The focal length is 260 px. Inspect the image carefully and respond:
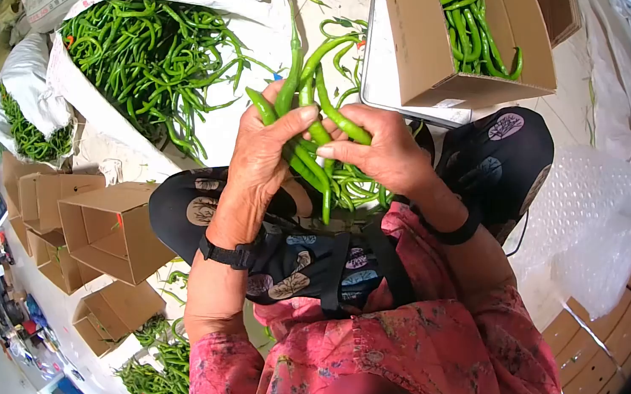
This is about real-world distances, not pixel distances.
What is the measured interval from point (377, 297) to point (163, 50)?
0.88m

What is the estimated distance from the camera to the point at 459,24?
0.33 meters

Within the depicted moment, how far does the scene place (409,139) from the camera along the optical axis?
9.29 inches

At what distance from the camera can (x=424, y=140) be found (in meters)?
0.64

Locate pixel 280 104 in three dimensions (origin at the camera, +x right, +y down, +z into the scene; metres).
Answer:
(-0.034, -0.091, 0.246)

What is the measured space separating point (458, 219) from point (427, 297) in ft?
0.49

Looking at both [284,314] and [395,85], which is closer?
[284,314]

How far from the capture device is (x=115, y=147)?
808mm

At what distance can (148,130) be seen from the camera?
65.6 centimetres

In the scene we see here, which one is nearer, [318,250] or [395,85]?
[318,250]

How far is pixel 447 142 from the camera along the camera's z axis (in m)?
0.48

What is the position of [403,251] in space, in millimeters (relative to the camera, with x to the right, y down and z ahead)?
(136, 86, 382)

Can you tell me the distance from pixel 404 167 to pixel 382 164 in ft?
0.07

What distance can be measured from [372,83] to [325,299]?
47.0 cm

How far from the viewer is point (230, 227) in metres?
0.28

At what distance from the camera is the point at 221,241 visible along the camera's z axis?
0.927 feet

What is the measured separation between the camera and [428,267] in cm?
35.9

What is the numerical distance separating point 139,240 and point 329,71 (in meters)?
0.65

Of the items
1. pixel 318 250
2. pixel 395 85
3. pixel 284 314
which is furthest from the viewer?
pixel 395 85

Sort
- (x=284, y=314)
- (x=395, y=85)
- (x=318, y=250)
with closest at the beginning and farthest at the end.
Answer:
(x=284, y=314) < (x=318, y=250) < (x=395, y=85)

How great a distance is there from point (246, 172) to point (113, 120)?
56.9cm

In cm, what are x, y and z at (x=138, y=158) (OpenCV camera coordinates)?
(-63.5, -12.5, 77.8)
